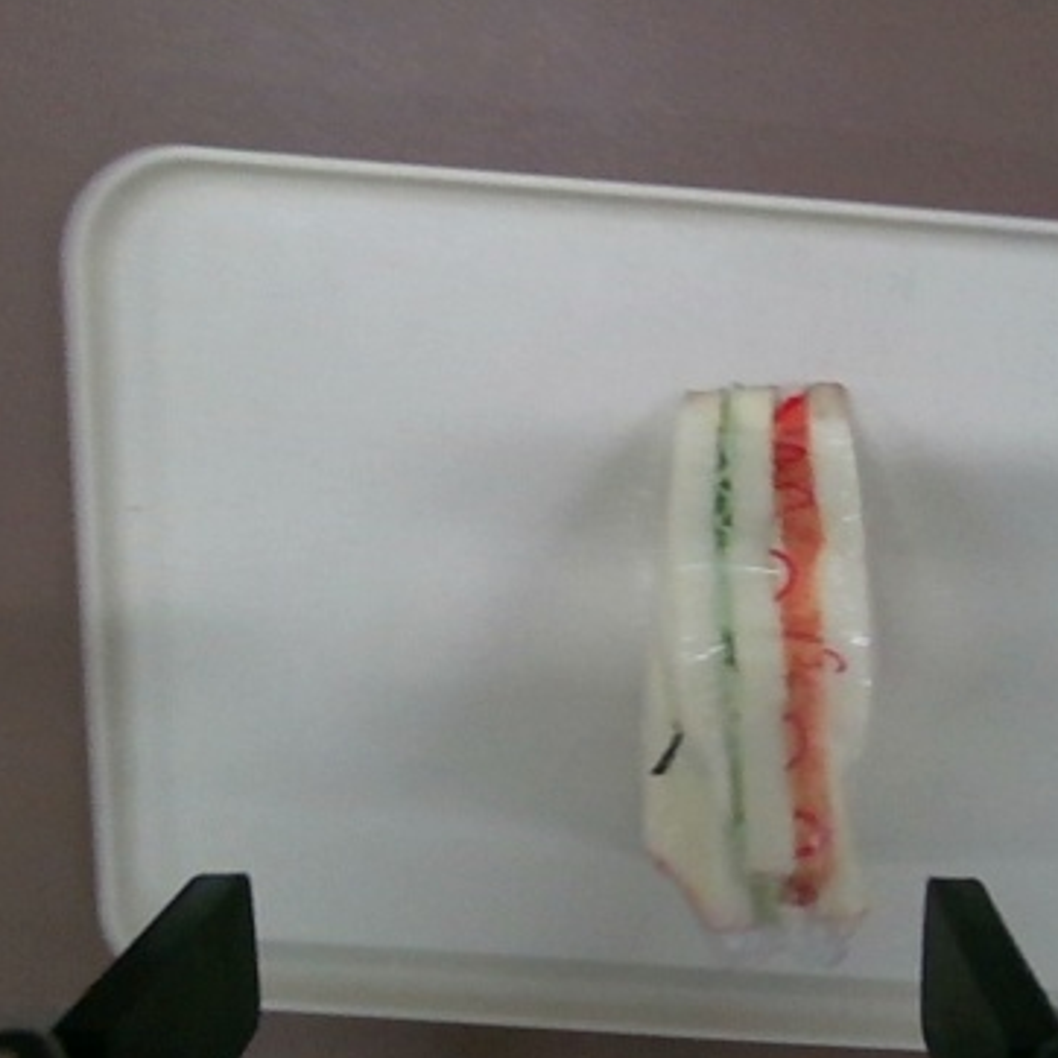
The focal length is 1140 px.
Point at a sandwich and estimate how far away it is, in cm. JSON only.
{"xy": [764, 673], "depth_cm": 26.8}
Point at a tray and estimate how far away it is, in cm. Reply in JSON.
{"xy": [328, 547], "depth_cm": 33.4}
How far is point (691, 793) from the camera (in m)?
0.277
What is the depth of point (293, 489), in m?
0.330
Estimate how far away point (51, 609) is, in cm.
33.9
